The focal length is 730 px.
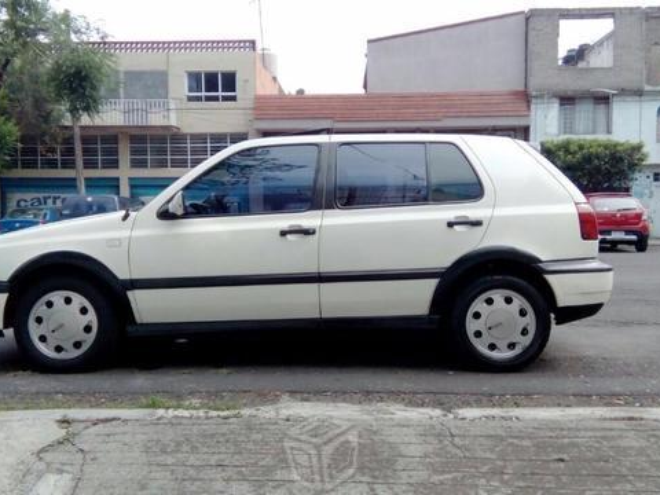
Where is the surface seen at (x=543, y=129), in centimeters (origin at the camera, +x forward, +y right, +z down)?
(2861, 836, -460)

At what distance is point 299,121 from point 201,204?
78.2ft

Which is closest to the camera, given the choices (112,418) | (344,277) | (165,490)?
(165,490)

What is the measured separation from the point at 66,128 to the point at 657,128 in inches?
928

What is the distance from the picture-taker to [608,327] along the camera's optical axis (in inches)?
275

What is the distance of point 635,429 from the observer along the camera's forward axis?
3891 millimetres

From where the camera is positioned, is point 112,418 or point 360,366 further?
point 360,366

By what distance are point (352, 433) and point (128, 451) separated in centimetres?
115

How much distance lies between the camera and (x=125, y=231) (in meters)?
5.12

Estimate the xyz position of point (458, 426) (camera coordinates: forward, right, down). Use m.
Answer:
(3.95, 0.69, 0.97)

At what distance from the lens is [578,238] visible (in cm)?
515

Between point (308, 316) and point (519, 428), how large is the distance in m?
1.77

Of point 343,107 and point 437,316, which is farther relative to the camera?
point 343,107

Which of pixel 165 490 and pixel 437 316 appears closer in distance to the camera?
pixel 165 490

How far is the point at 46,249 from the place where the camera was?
5.10m

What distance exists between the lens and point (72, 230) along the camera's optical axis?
5164 millimetres

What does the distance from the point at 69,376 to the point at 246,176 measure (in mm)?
1898

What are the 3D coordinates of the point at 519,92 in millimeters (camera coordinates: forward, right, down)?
(28836, 7451, -6099)

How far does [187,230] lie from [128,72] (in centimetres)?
2643

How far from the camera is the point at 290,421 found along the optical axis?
4.02 m

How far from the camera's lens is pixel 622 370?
17.4 feet

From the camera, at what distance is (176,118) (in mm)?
29311

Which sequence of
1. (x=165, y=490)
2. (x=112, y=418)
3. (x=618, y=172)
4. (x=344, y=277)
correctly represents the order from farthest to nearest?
(x=618, y=172)
(x=344, y=277)
(x=112, y=418)
(x=165, y=490)
